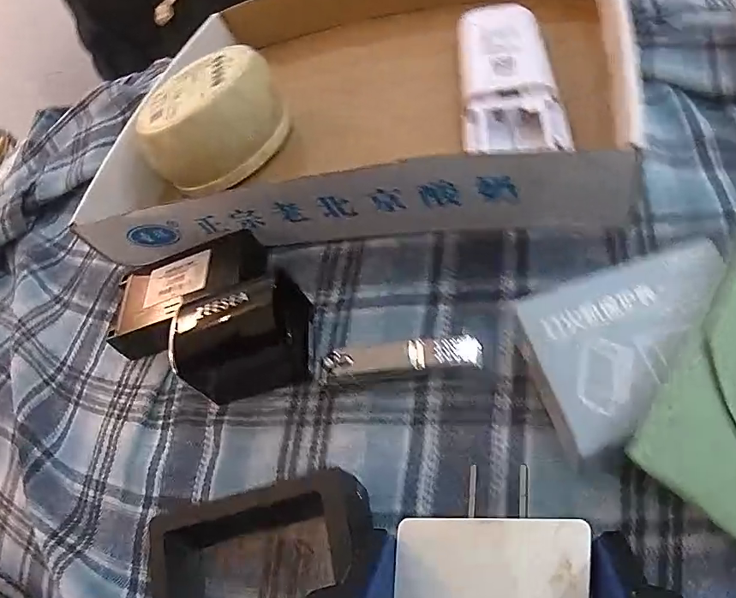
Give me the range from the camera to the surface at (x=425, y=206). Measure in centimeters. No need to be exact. 17
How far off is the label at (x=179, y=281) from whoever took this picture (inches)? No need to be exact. 8
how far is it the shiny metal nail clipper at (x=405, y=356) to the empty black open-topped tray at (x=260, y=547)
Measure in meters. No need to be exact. 0.07
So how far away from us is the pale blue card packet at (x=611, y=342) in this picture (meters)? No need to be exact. 0.12
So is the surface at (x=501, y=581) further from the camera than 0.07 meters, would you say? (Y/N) Y
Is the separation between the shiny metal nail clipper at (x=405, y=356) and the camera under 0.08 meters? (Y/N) N
